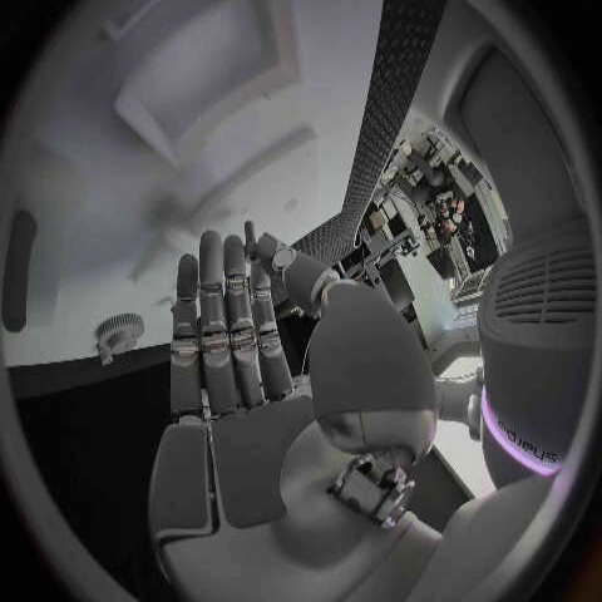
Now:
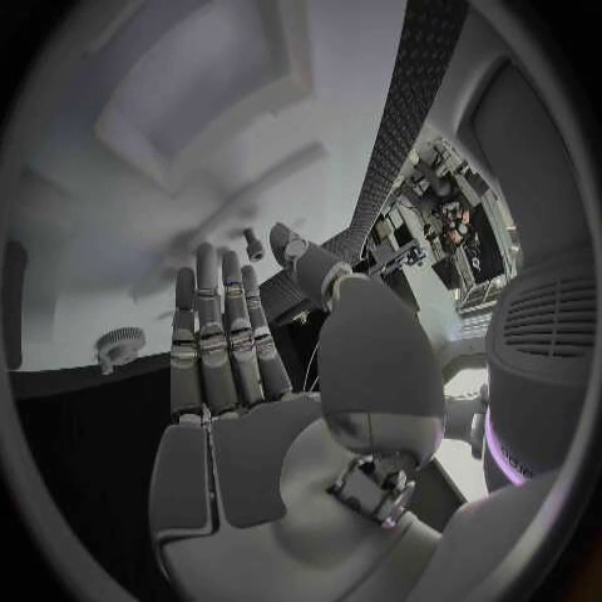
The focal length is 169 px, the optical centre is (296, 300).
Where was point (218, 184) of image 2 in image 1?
[218, 162]
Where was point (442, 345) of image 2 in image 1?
[437, 333]
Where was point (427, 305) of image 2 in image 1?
[422, 295]
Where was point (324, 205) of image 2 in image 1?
[315, 186]
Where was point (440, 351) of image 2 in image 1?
[436, 340]
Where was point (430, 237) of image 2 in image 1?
[425, 227]
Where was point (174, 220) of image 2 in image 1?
[177, 195]
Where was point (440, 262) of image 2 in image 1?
[435, 252]
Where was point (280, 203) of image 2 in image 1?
[274, 183]
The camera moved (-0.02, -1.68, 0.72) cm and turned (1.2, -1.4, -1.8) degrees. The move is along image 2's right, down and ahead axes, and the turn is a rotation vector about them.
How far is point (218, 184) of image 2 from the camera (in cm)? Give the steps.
In image 1: (218, 162)
Lens distortion: too large to triangulate
Depth: about 8.4 cm
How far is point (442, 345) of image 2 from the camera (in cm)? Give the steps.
In image 1: (437, 333)
Lens distortion: too large to triangulate
Depth: about 281.7 cm
